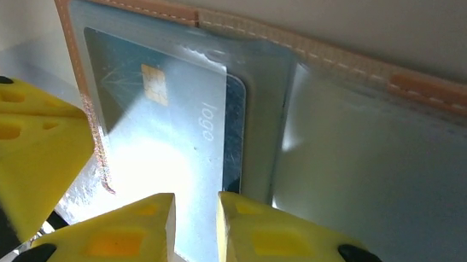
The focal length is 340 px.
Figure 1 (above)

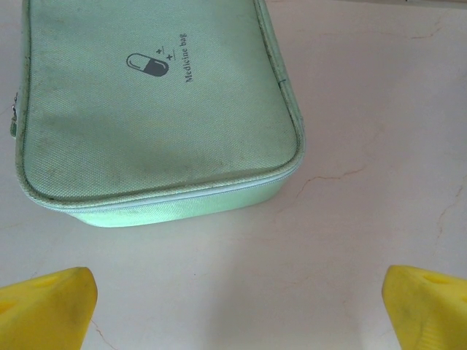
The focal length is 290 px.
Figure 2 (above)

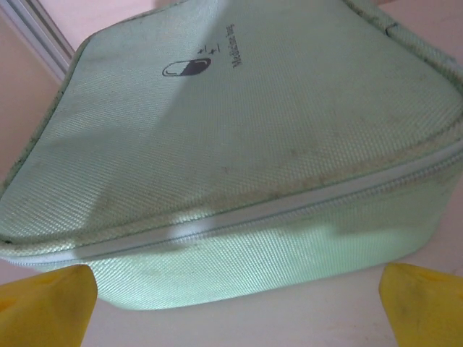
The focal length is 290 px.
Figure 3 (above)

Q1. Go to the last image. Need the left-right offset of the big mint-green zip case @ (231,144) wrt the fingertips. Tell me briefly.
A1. About 0.2cm to the left, I think.

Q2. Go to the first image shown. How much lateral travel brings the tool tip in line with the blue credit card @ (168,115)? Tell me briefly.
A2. Should be 0.8cm to the left.

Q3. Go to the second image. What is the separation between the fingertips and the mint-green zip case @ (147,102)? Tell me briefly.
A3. Around 18.6cm to the mint-green zip case @ (147,102).

